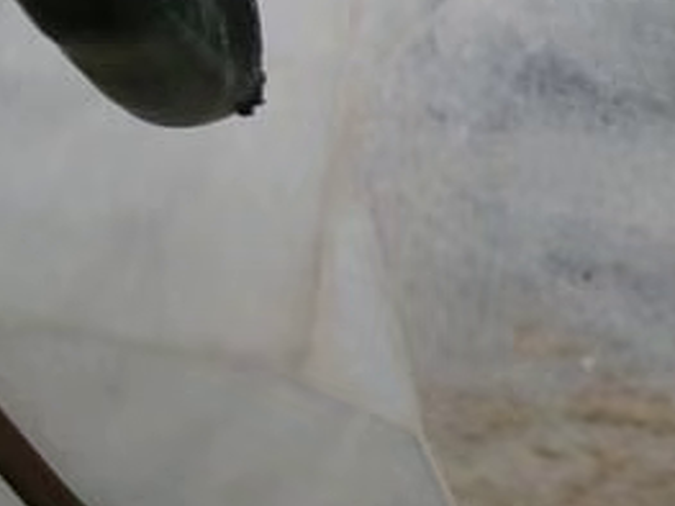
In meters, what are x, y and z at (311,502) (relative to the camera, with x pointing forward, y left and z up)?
(0.678, 0.014, -0.160)

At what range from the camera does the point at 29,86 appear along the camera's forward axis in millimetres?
714

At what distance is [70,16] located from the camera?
89 mm

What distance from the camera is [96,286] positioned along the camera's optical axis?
27.96 inches

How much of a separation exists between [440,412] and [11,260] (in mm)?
304

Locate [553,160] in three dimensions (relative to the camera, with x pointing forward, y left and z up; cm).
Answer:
(60.3, -13.1, 5.6)

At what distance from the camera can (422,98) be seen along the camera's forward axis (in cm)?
62.5

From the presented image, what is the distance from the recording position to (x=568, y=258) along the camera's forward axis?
608 mm

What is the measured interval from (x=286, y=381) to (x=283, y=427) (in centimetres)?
3.0

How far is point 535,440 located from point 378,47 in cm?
26.4

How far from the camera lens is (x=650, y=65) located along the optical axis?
0.583m

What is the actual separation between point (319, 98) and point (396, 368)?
7.02 inches

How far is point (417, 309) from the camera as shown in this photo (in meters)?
0.640

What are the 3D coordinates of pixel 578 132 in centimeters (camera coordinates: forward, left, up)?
(59.7, -14.6, 7.3)

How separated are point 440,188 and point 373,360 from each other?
0.389 ft

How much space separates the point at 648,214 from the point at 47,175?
395 millimetres

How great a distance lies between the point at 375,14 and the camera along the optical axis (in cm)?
63.7

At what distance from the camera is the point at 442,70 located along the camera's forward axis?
24.42 inches
